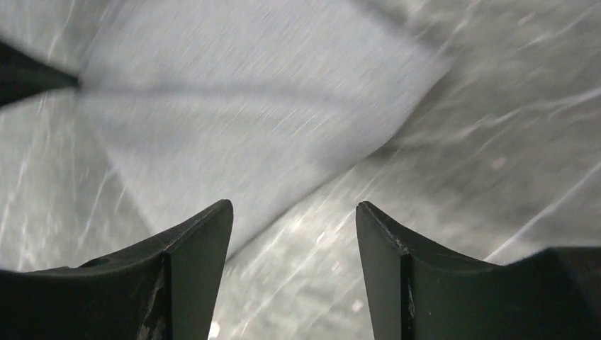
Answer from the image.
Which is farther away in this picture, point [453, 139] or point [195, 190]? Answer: point [195, 190]
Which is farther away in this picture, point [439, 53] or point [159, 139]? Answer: point [159, 139]
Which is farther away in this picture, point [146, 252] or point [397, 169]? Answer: point [397, 169]
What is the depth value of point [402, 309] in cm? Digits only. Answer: 8.0
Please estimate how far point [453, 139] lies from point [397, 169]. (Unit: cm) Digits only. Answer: 3.7
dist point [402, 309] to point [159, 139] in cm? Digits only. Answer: 25.3
